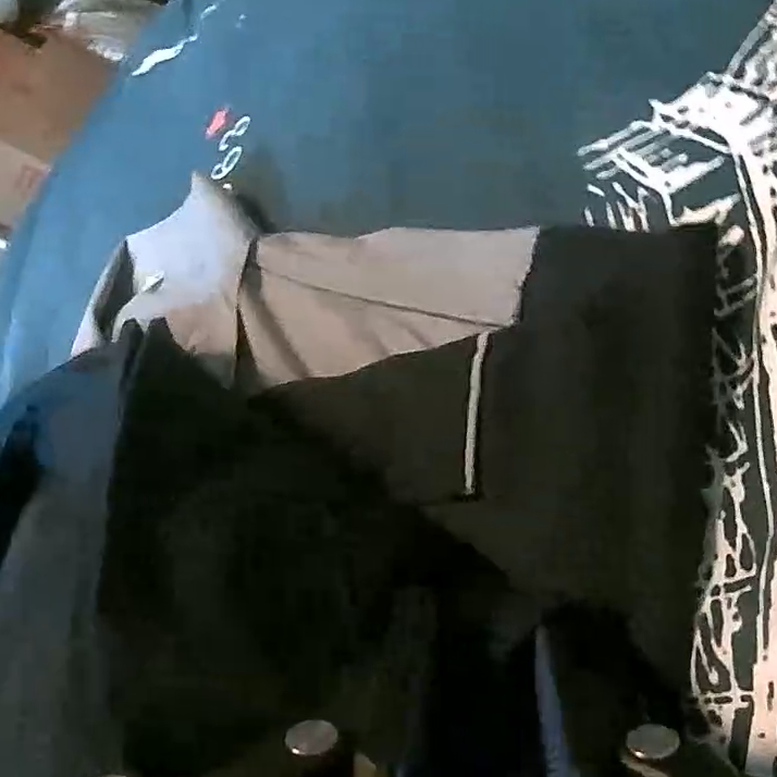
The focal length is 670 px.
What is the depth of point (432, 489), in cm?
14.2
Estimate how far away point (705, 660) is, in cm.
10.7
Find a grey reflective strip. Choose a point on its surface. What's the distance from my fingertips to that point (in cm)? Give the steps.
Where the fingertips would meet: pixel (482, 629), depth ≈ 12.9 cm
Grey reflective strip: pixel (472, 412), depth ≈ 14.1 cm
Forward = object depth − fingertip depth = 14.1 − 12.9 = 1.2 cm
Right of the fingertips ≈ -0.2 cm
Down from the fingertips ≈ -4.3 cm
Straight-line distance = √(forward² + right² + down²) = √(1.2² + (-0.2)² + (-4.3)²) = 4.5 cm
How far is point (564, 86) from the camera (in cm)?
17.3
